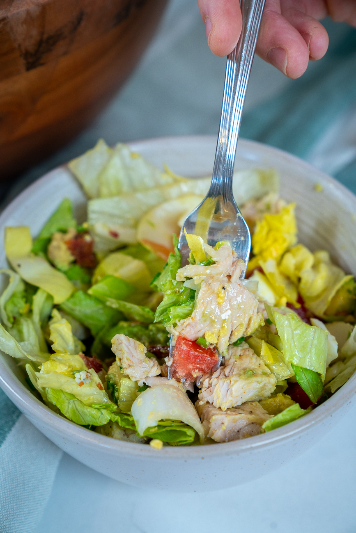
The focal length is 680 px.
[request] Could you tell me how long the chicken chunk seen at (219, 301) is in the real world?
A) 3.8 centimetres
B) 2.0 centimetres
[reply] A
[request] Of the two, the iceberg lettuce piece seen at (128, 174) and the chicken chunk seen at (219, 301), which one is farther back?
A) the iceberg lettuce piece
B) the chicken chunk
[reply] A
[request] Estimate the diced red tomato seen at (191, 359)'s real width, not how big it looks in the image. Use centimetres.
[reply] 1.6 centimetres
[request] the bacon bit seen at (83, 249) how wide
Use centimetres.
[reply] 1.1 centimetres
